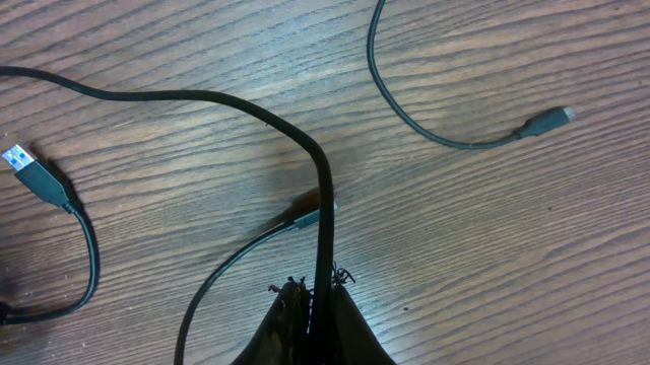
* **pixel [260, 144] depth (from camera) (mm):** 209
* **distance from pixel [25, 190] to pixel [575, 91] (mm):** 360
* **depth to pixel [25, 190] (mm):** 203
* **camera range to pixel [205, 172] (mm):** 210
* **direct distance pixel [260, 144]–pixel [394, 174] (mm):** 90
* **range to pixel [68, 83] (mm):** 194
